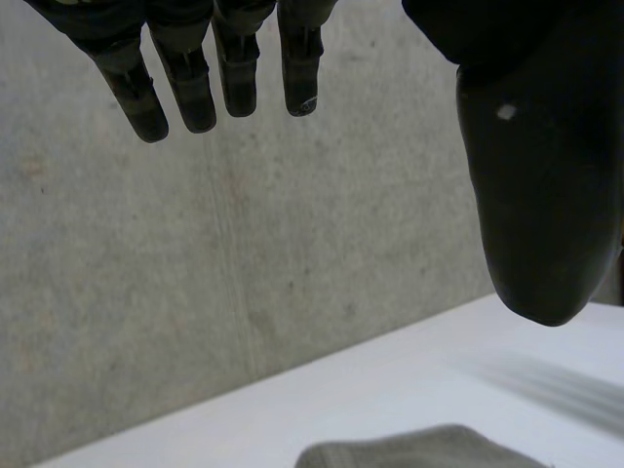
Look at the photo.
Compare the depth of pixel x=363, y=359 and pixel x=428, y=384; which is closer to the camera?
Should be pixel x=428, y=384.
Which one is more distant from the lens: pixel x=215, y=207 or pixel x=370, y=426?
Pixel x=215, y=207 is more distant.
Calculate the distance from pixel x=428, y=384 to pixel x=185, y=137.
I get 55.1 cm.
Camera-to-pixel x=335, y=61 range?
Roughly 73.7 cm from the viewpoint.
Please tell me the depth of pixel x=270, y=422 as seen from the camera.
I'd say 54.7 cm.
